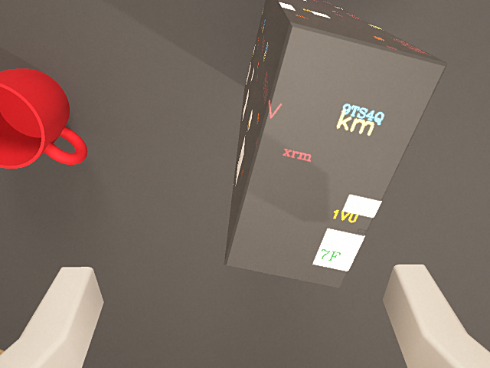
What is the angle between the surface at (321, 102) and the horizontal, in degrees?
0°
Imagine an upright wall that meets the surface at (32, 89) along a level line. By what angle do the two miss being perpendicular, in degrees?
89°
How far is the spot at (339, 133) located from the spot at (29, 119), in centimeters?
32.8 cm
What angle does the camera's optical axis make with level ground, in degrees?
61°
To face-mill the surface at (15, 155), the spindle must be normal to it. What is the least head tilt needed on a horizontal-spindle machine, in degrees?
2°
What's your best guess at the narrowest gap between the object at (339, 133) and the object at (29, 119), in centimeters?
14.5 cm
